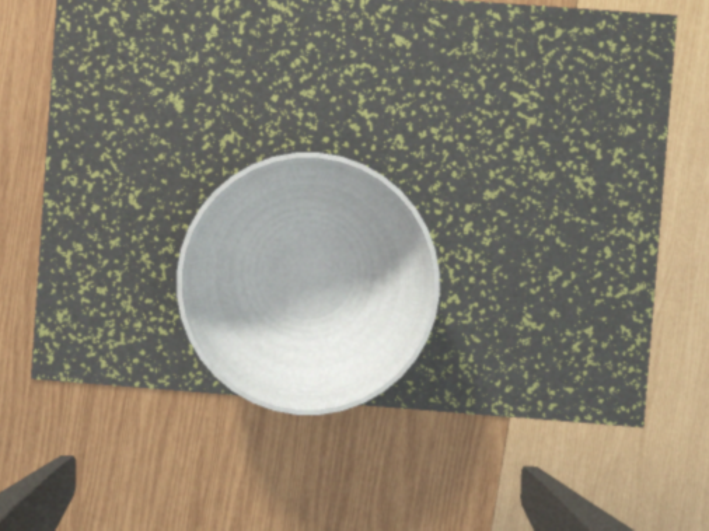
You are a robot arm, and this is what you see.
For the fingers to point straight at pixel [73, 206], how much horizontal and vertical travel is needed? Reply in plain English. Aligning the claw with pixel [73, 206] in the end effector's frame takes 163 mm left and 36 mm up.
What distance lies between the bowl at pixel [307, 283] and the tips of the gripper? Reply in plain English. The bowl sits 287 mm from the gripper's fingertips.
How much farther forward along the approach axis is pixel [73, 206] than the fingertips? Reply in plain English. The axial distance from the jaws to pixel [73, 206] is 293 mm.
